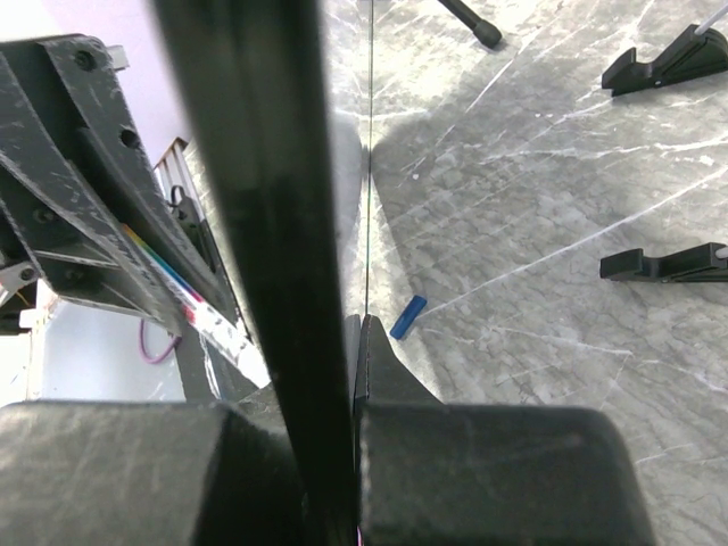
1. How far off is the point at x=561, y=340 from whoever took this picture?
0.299 m
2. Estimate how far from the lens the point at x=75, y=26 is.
0.683 m
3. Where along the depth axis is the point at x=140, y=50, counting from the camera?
0.738 m
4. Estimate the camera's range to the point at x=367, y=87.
0.538 m
